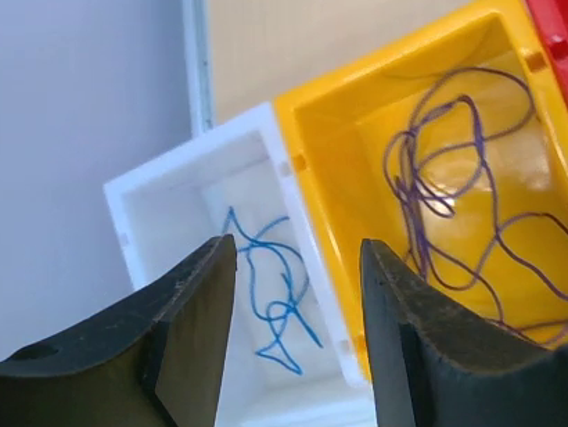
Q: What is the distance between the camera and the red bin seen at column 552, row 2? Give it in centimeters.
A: Depth: 19.9 cm.
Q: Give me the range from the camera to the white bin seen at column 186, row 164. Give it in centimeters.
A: Roughly 29.6 cm.
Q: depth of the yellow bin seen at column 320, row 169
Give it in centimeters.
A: 26.4 cm.
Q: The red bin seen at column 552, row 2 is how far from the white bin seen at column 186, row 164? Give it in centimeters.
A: 19.2 cm
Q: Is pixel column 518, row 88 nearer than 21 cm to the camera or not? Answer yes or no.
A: No
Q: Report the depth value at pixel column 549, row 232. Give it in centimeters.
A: Close to 27.6 cm.
